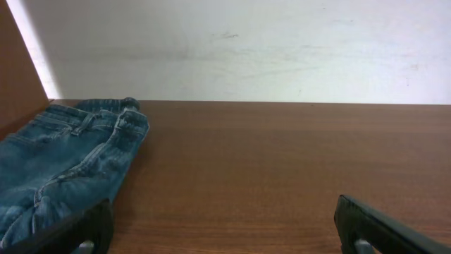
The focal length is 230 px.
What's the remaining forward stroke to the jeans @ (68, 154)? 229 mm
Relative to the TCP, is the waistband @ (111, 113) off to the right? no
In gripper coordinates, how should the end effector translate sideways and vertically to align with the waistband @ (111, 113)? left by 219 mm, down by 94 mm
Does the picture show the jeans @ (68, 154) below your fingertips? no
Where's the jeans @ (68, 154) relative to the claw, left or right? left
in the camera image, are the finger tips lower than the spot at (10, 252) no
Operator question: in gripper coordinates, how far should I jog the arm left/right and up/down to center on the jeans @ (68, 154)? left by 249 mm, down by 122 mm
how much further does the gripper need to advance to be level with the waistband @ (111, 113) 330 mm
